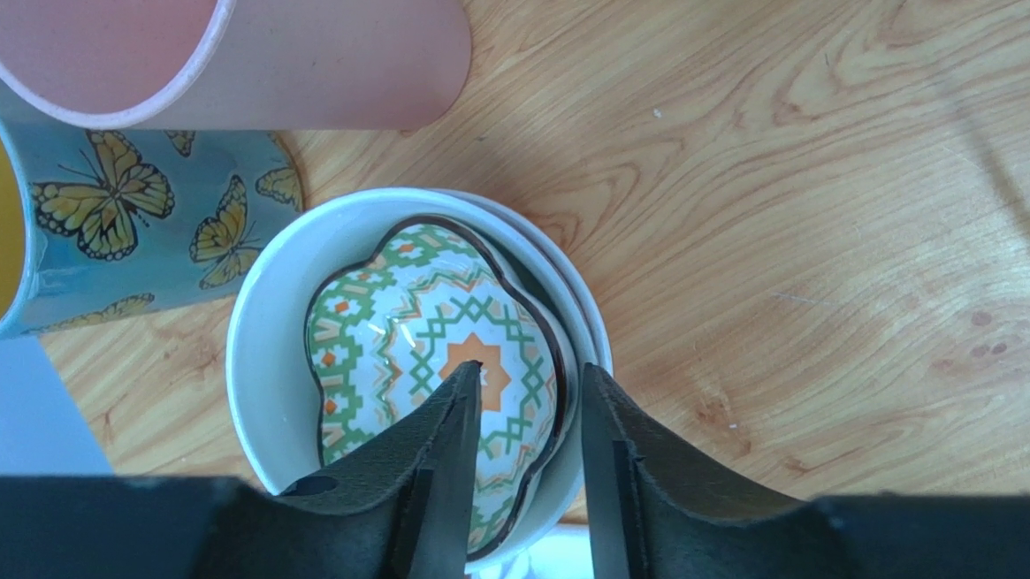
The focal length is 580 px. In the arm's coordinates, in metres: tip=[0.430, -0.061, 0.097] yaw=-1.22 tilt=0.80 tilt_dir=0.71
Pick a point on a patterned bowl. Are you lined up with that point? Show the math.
Patterned bowl: at (430, 307)
Spot straight below the gripper: (547, 371)
Gap right in the image ≈ -0.041 m
Gap up in the image ≈ 0.015 m
Image right, in the arm's axes = (cos(yaw), sin(yaw)) = (cos(-1.22), sin(-1.22)) = (0.344, -0.939)
Image up, in the arm's axes = (-sin(yaw), cos(yaw)) = (0.939, 0.344)
Move = gap right × image right + gap up × image up = -0.041 × (0.344, -0.939) + 0.015 × (0.939, 0.344) = (0.000, 0.044) m
Goal = tip + move = (0.430, -0.061) + (0.000, 0.044) = (0.430, -0.017) m
Distance to move = √(0.000² + 0.044²) = 0.044 m
Lined up (within 0.02 m)? 0.044 ≥ 0.02, so no
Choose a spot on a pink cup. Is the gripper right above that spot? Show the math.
Pink cup: at (162, 57)
Spot straight below the gripper: (547, 371)
Gap right in the image ≈ -0.113 m
Gap up in the image ≈ 0.088 m
Image right, in the arm's axes = (cos(yaw), sin(yaw)) = (cos(-1.22), sin(-1.22)) = (0.344, -0.939)
Image up, in the arm's axes = (-sin(yaw), cos(yaw)) = (0.939, 0.344)
Move = gap right × image right + gap up × image up = -0.113 × (0.344, -0.939) + 0.088 × (0.939, 0.344) = (0.044, 0.136) m
Goal = tip + move = (0.430, -0.061) + (0.044, 0.136) = (0.474, 0.075) m
Distance to move = √(0.044² + 0.136²) = 0.143 m
Lined up (within 0.02 m)? 0.143 ≥ 0.02, so no
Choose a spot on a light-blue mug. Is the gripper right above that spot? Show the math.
Light-blue mug: at (123, 221)
Spot straight below the gripper: (547, 371)
Gap right in the image ≈ -0.131 m
Gap up in the image ≈ 0.041 m
Image right, in the arm's axes = (cos(yaw), sin(yaw)) = (cos(-1.22), sin(-1.22)) = (0.344, -0.939)
Image up, in the arm's axes = (-sin(yaw), cos(yaw)) = (0.939, 0.344)
Move = gap right × image right + gap up × image up = -0.131 × (0.344, -0.939) + 0.041 × (0.939, 0.344) = (-0.007, 0.137) m
Goal = tip + move = (0.430, -0.061) + (-0.007, 0.137) = (0.423, 0.076) m
Distance to move = √((-0.007)² + 0.137²) = 0.137 m
Lined up (within 0.02 m)? 0.137 ≥ 0.02, so no
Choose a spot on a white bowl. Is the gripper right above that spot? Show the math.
White bowl: at (331, 239)
Spot straight below the gripper: (547, 371)
Gap right in the image ≈ -0.065 m
Gap up in the image ≈ 0.037 m
Image right, in the arm's axes = (cos(yaw), sin(yaw)) = (cos(-1.22), sin(-1.22)) = (0.344, -0.939)
Image up, in the arm's axes = (-sin(yaw), cos(yaw)) = (0.939, 0.344)
Move = gap right × image right + gap up × image up = -0.065 × (0.344, -0.939) + 0.037 × (0.939, 0.344) = (0.012, 0.074) m
Goal = tip + move = (0.430, -0.061) + (0.012, 0.074) = (0.442, 0.013) m
Distance to move = √(0.012² + 0.074²) = 0.075 m
Lined up (within 0.02 m)? 0.075 ≥ 0.02, so no
